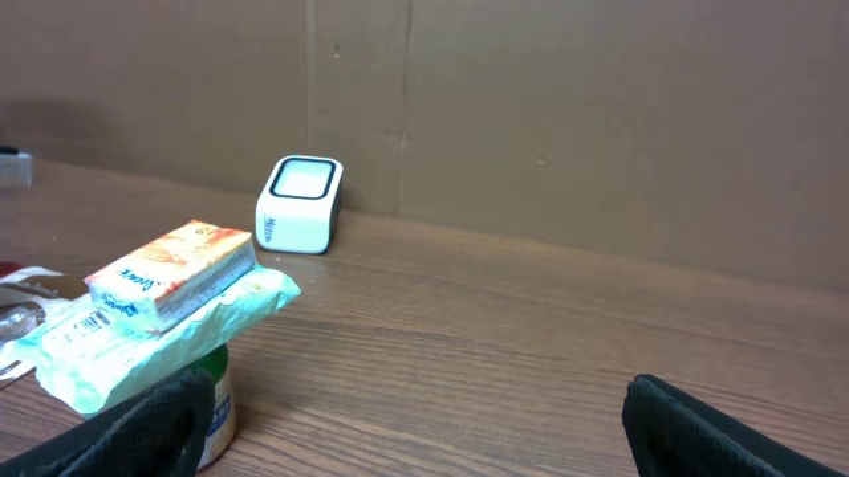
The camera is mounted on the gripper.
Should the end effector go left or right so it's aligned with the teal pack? Left
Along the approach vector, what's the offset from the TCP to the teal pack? 8.9 cm
